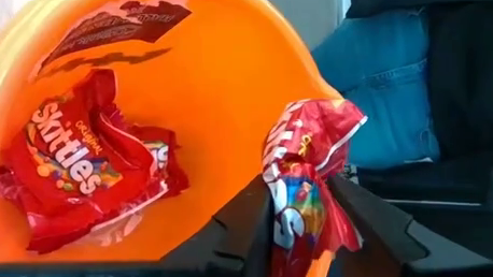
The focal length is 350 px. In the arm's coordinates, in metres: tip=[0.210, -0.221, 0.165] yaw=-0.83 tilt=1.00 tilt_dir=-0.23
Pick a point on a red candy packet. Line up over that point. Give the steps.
Red candy packet: at (301, 185)
Spot straight below the gripper: (106, 186)
Offset right in the picture ~ -0.014 m, ignoring height (the point only appears right of the landing spot because of the viewpoint)
Offset up in the picture ~ 0.002 m
Picture right, in the arm's axes = (cos(yaw), sin(yaw)) = (cos(-0.83), sin(-0.83)) = (0.675, -0.738)
Picture up, in the arm's axes = (-sin(yaw), cos(yaw)) = (0.738, 0.675)
Move = offset right * picture right + offset up * picture up = -0.014 * (0.675, -0.738) + 0.002 * (0.738, 0.675) = (-0.008, 0.012) m
Goal = tip + move = (0.210, -0.221) + (-0.008, 0.012) = (0.202, -0.209) m
Distance to move = sqrt((-0.008)**2 + 0.012**2) = 0.014 m
Lined up before the move (within 0.02 m)? 0.014 < 0.02, so yes
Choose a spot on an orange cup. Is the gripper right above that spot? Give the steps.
Orange cup: at (213, 50)
Spot straight below the gripper: (106, 186)
Offset right in the picture ~ 0.021 m
Offset up in the picture ~ 0.067 m
Picture right, in the arm's axes = (cos(yaw), sin(yaw)) = (cos(-0.83), sin(-0.83)) = (0.675, -0.738)
Picture up, in the arm's axes = (-sin(yaw), cos(yaw)) = (0.738, 0.675)
Move = offset right * picture right + offset up * picture up = 0.021 * (0.675, -0.738) + 0.067 * (0.738, 0.675) = (0.064, 0.030) m
Goal = tip + move = (0.210, -0.221) + (0.064, 0.030) = (0.274, -0.191) m
Distance to move = sqrt(0.064**2 + 0.030**2) = 0.071 m
Lined up (within 0.02 m)? 0.071 >= 0.02, so no
